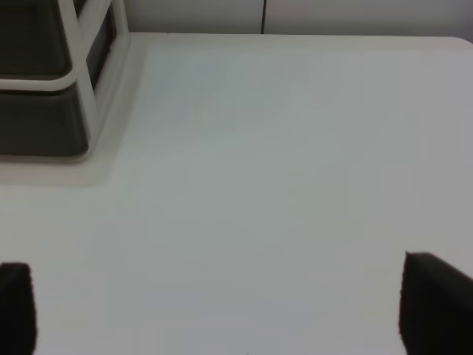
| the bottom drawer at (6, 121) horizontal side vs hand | Left |
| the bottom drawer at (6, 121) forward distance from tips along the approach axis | 0.334 m |
